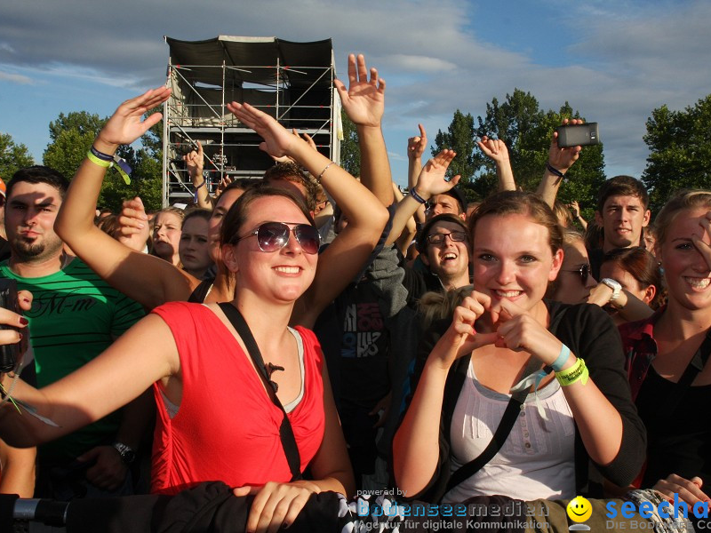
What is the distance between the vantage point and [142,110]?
3047 millimetres

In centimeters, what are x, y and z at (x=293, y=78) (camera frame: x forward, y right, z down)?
(1872, -187, -569)

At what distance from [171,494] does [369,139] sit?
1.91 meters

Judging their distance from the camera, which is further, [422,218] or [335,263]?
[422,218]

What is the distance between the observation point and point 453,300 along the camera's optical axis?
11.4ft

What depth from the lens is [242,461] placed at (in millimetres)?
2067

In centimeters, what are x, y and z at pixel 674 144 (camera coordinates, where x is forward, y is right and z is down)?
(3775, 1981, -760)

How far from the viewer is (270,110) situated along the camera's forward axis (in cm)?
1952

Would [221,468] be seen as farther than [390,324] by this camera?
No

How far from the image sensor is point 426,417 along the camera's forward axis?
2.09 meters

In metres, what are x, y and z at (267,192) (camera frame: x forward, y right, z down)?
(2.50, -0.36, -0.30)

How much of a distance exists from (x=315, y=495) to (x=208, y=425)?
0.47 m

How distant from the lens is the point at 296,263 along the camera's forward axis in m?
2.36

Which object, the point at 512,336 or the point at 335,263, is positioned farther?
the point at 335,263

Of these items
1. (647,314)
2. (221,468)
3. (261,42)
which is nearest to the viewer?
(221,468)

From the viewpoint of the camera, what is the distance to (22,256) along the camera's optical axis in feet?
11.0

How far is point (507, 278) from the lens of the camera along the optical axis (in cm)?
229

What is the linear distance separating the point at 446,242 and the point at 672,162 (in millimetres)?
37673

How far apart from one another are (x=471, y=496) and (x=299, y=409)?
0.70 m

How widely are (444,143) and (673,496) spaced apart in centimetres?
7981

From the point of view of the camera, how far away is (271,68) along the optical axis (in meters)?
18.6

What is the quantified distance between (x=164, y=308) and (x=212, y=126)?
58.8 feet

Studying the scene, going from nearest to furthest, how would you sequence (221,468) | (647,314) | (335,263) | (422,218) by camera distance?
(221,468) < (335,263) < (647,314) < (422,218)
